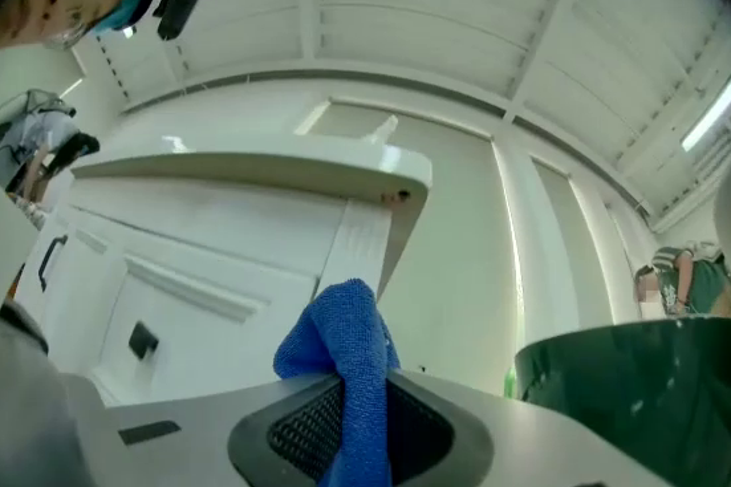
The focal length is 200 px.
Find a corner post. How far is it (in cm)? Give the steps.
Location: (361, 247)
Edge pixels: (332, 245), (382, 262)
Size in the image = √((382 - 332)² + (262 - 245)²) = 53 px
Actual size ≈ 5.1 cm
Distance = focal length × actual size / size in the image = 200 × 5.1 / 53 = 19.2 cm
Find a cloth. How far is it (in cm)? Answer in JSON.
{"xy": [340, 332], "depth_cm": 9.3}
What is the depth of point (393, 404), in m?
0.081
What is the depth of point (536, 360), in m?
0.381
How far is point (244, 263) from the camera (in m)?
0.173
